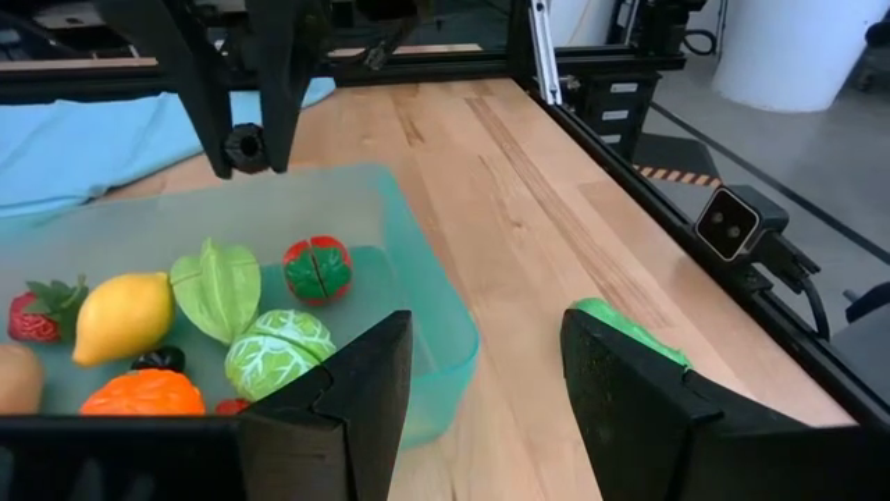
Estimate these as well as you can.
Along the approach direction, how far is the yellow lemon at pixel (125, 317) past the fingertips in centimeters? Use a full sentence. -> The forward offset of the yellow lemon at pixel (125, 317) from the gripper's fingertips along the approach axis is 12.2 cm.
To line the hand up with the produce at pixel (285, 345), how far left or right, and how far up or down in centimeters? Use a full sentence. -> To line the gripper up with the produce at pixel (285, 345), it should move 9.2 cm to the left and 6.3 cm down.
Please say if the soft green pea pod at pixel (214, 277) is on the left or right of the tool. Use a full sentence. -> The soft green pea pod at pixel (214, 277) is positioned to the gripper's left.
Need the left-right offset of the yellow lemon at pixel (125, 317) wrt the fingertips. (Unit: centimeters) Use a full sentence. -> With respect to the gripper tips, the lateral displacement of the yellow lemon at pixel (125, 317) is 18.9 cm to the left.
